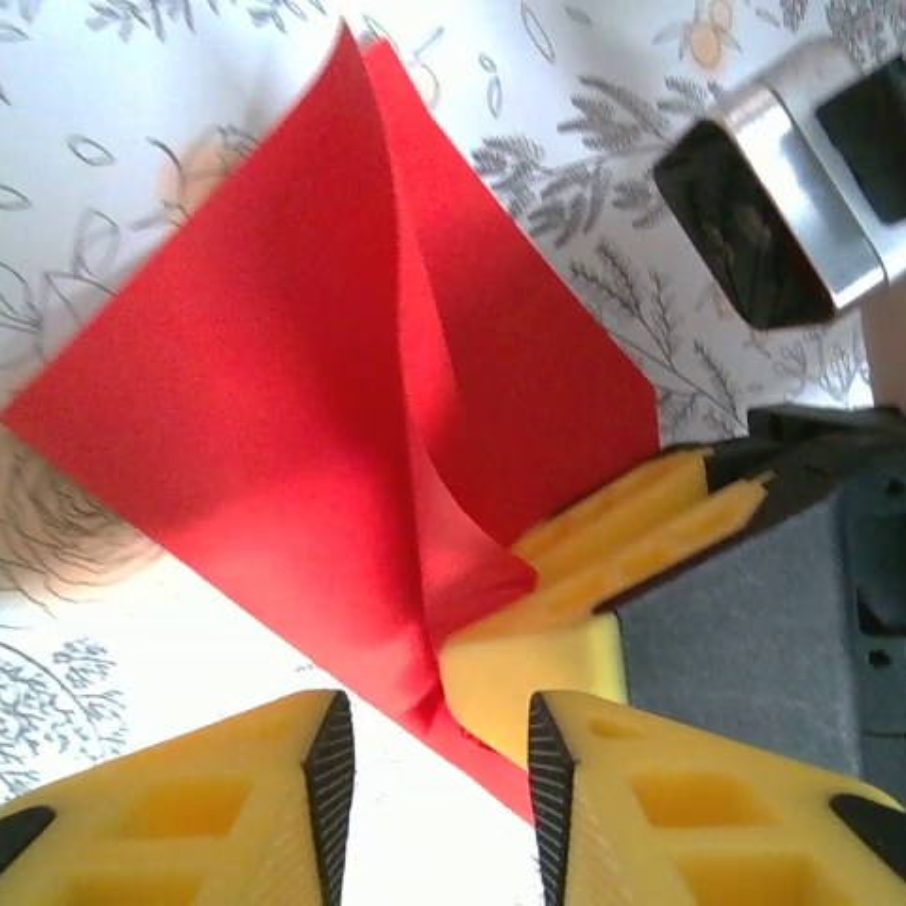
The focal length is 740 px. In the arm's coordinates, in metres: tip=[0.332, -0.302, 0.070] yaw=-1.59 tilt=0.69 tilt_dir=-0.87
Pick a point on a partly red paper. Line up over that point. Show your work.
Partly red paper: pixel (348, 385)
Going straight down, the gripper lands at: (293, 633)
Error right in the image ≈ 0.010 m
Error up in the image ≈ 0.046 m
Image right, in the arm's axes = (cos(yaw), sin(yaw)) = (cos(-1.59), sin(-1.59)) = (-0.019, -1.000)
Image up, in the arm's axes = (-sin(yaw), cos(yaw)) = (1.000, -0.019)
Move = error right * image right + error up * image up = 0.010 * (-0.019, -1.000) + 0.046 * (1.000, -0.019) = (0.046, -0.011) m
Target = tip + move = (0.332, -0.302) + (0.046, -0.011) = (0.378, -0.313) m
Length of the move = sqrt(0.046^2 + (-0.011)^2) = 0.047 m
Lined up before the move (within 0.02 m)? 0.047 >= 0.02, so no
